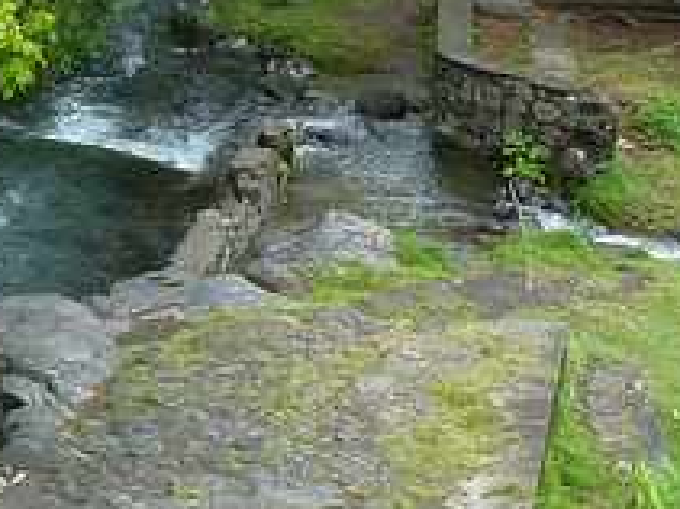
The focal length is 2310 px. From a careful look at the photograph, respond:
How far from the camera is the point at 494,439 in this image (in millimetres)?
12070

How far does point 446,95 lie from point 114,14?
382 centimetres

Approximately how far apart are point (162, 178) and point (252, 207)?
191 cm

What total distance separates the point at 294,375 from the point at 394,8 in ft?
49.7

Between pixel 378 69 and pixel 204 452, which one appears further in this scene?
pixel 378 69

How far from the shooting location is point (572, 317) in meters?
16.1

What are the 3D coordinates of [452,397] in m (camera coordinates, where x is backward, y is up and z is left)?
(-12.63, -0.78, -0.60)

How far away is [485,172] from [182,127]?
9.72ft

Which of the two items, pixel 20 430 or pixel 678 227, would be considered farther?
pixel 678 227

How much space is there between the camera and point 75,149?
2024 cm

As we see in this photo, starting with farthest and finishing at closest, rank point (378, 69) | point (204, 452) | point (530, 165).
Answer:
1. point (378, 69)
2. point (530, 165)
3. point (204, 452)

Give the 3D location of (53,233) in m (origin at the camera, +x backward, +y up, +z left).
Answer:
(-17.56, 0.16, 2.20)

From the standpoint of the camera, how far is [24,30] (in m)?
12.8

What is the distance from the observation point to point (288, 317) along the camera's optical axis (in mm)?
13676

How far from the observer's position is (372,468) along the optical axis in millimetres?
11621

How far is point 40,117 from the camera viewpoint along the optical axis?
70.3 feet

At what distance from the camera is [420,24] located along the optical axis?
26.6m

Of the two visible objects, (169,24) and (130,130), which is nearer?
(130,130)

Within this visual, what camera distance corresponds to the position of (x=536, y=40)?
77.1 feet

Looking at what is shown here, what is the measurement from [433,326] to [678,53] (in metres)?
10.1

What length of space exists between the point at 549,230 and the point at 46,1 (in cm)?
460

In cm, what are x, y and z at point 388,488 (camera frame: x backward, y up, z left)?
(-1141, -115, -23)

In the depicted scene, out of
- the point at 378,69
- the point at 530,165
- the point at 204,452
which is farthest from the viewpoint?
the point at 378,69
